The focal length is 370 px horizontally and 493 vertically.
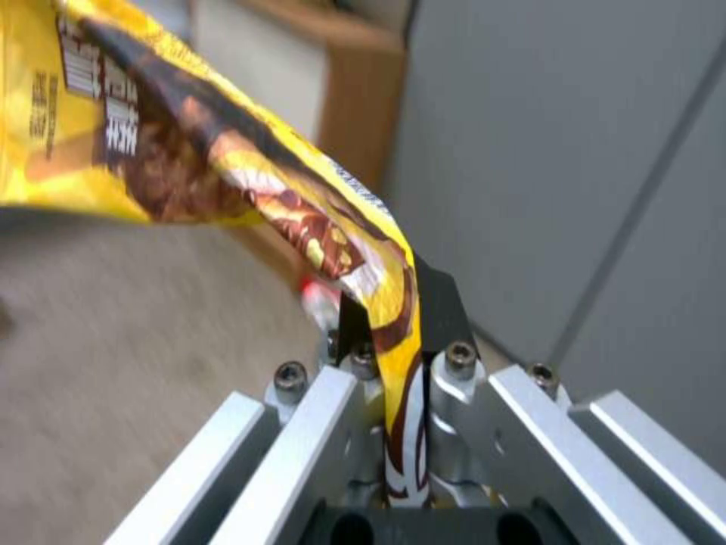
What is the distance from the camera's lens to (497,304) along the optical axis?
0.921m

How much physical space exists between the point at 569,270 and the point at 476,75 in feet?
1.269

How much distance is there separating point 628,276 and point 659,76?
288mm

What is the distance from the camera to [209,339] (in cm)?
70.6

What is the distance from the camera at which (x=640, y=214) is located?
2.355 feet

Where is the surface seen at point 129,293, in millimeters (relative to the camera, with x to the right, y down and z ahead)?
(-465, 26, 727)

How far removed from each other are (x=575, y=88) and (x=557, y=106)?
0.038 metres

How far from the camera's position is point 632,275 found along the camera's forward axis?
74.7cm

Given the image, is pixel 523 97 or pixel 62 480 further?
pixel 523 97

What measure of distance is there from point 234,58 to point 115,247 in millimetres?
403

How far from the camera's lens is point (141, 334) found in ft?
2.196

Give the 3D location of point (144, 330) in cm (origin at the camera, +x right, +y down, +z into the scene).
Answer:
(-40.5, 7.5, 67.7)

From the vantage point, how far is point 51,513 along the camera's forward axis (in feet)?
1.488

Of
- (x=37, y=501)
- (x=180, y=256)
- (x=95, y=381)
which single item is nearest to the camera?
(x=37, y=501)

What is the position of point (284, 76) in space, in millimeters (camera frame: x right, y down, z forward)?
(-154, -291, 712)

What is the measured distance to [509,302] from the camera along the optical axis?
90.4 centimetres

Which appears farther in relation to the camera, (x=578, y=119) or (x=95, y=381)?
(x=578, y=119)

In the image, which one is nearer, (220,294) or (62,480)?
(62,480)

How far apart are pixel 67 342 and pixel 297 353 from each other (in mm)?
389

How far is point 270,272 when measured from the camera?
89.6 centimetres

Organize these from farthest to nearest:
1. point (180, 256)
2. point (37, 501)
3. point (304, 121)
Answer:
point (180, 256), point (304, 121), point (37, 501)

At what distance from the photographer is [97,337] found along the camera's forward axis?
0.639 metres

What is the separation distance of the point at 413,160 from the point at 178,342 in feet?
2.075
